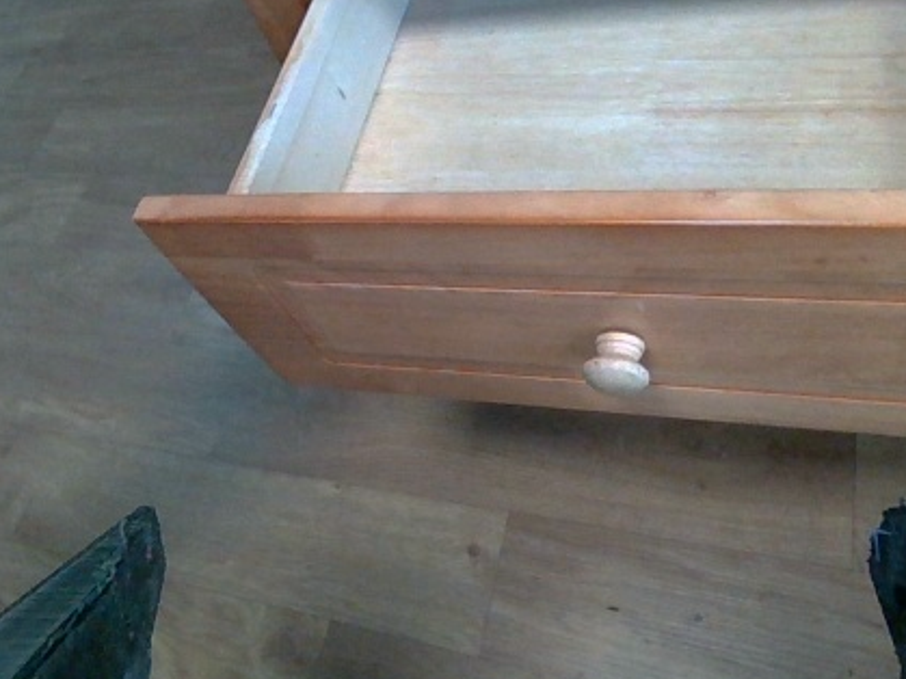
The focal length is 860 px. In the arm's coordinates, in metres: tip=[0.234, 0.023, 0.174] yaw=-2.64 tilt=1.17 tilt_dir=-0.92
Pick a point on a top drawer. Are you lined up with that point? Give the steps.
Top drawer: at (602, 206)
Going straight down, the gripper lands: below the picture
Offset right in the picture ≈ 0.011 m
Offset up in the picture ≈ 0.148 m
Picture right, in the arm's axes = (cos(yaw), sin(yaw)) = (cos(-2.64), sin(-2.64)) = (-0.877, -0.481)
Picture up, in the arm's axes = (-sin(yaw), cos(yaw)) = (0.481, -0.877)
Move = offset right × picture right + offset up × picture up = 0.011 × (-0.877, -0.481) + 0.148 × (0.481, -0.877) = (0.062, -0.135) m
New position = tip + move = (0.234, 0.023) + (0.062, -0.135) = (0.296, -0.112) m
Length of the move = √(0.062² + (-0.135)²) = 0.149 m
Lined up (within 0.02 m)? 0.149 ≥ 0.02, so no
